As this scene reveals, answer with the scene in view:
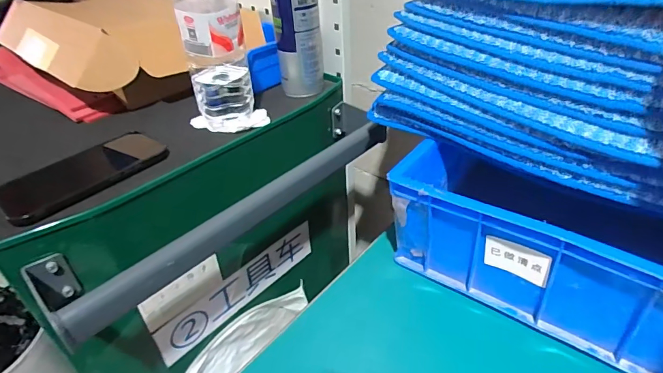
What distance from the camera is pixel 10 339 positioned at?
95.2cm

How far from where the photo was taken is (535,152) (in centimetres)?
38.9

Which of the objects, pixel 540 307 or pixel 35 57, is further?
pixel 35 57

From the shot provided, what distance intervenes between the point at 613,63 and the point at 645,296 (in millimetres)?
193

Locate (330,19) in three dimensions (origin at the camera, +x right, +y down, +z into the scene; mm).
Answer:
(-1, -249, 587)

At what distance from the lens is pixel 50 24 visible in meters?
0.601

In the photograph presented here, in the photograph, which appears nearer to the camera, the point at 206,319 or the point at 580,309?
the point at 580,309

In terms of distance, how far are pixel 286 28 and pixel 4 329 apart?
0.928 metres

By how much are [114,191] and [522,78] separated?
432 mm

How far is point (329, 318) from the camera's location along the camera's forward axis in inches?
16.77

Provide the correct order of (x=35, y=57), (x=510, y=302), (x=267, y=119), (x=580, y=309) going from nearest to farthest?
1. (x=580, y=309)
2. (x=510, y=302)
3. (x=267, y=119)
4. (x=35, y=57)

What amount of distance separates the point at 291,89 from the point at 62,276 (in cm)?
35.9

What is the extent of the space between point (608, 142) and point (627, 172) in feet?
0.113

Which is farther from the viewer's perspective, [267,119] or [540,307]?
[267,119]

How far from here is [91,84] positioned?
53.1 cm

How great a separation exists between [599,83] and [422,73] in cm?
16.9

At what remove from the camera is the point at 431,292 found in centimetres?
44.1

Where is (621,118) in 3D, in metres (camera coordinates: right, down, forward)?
(0.250, -0.059, 0.335)

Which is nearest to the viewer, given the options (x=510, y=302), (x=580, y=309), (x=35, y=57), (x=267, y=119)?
(x=580, y=309)

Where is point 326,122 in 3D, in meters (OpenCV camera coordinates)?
(-0.006, -0.101, 0.625)

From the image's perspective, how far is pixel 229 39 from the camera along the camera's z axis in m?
0.452

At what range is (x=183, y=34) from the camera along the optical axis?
43.9 centimetres

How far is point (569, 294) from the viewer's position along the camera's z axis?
373mm
